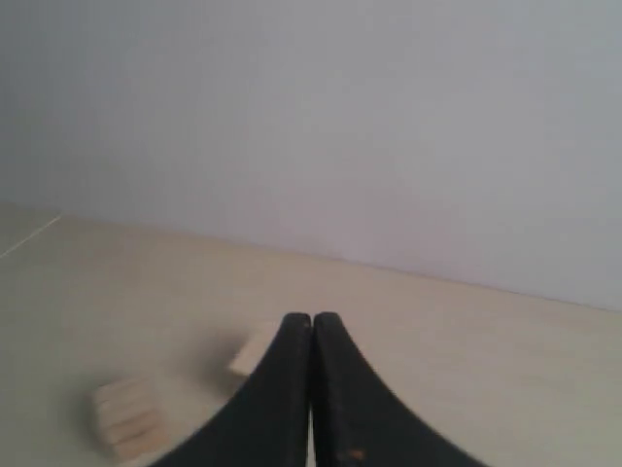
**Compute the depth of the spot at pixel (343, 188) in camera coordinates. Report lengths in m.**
About 0.655 m.

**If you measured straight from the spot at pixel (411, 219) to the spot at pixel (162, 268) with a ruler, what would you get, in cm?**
The distance is about 42.1 cm.

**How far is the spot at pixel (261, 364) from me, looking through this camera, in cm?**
It's about 9.1 cm away.

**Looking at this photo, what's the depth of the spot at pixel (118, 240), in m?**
0.889 m, roughly.

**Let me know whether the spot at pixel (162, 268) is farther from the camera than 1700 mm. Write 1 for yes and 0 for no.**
0

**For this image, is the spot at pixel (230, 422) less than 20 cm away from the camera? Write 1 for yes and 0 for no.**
1

